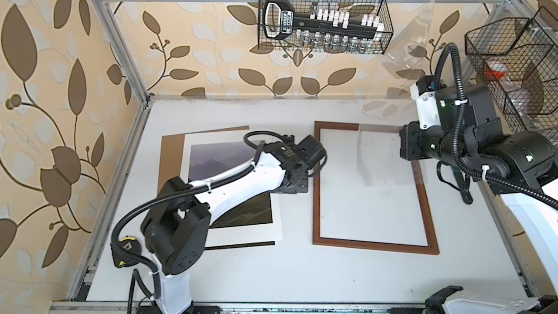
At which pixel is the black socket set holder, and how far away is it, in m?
(280, 20), 0.864 m
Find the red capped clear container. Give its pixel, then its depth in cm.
(495, 67), 89.4 cm
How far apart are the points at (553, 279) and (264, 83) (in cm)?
97.4
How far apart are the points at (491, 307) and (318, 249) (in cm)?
41.5
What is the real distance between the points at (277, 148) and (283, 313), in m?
0.434
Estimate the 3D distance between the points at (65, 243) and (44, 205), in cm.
13.7
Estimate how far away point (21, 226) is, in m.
0.686
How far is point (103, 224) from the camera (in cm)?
96.2
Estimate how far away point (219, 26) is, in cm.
102.8
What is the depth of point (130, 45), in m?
1.088
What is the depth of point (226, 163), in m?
1.045
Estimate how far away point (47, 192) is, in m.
0.751
